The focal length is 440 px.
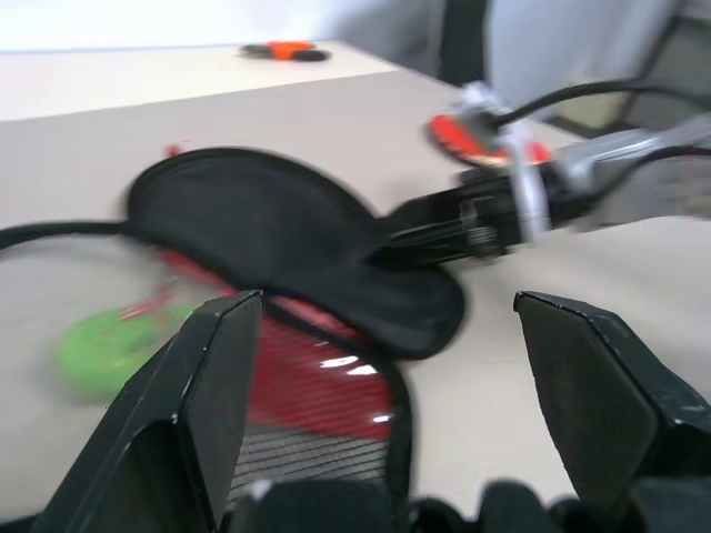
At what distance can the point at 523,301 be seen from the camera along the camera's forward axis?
104 mm

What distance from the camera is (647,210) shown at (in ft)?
0.92

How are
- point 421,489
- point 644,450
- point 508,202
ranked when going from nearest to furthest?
point 644,450, point 421,489, point 508,202

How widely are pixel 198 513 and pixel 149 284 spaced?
213 millimetres

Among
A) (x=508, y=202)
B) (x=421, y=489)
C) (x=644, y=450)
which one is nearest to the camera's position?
(x=644, y=450)

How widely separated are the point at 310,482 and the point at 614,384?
0.05 metres

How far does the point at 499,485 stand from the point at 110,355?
0.20 m

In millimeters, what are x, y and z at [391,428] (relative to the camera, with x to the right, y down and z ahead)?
(18, 77, 211)

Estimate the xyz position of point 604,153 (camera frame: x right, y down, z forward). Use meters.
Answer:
(0.163, -0.075, 0.281)

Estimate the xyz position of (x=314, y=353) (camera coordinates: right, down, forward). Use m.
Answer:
(-0.020, 0.044, 0.231)

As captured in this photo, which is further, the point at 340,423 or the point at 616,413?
the point at 340,423

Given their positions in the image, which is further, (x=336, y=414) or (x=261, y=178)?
(x=261, y=178)

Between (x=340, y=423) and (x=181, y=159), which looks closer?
(x=340, y=423)

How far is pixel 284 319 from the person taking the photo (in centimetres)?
24.0

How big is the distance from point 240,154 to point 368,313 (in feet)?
0.68

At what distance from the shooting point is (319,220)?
0.34m

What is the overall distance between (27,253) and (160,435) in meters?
0.26

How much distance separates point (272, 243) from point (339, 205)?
0.08m

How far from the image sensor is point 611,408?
0.07 meters

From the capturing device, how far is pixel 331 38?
0.84 metres

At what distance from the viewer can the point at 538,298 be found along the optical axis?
98mm

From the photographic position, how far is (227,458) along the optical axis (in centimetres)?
7.4

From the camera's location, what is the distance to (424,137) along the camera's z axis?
21.87 inches
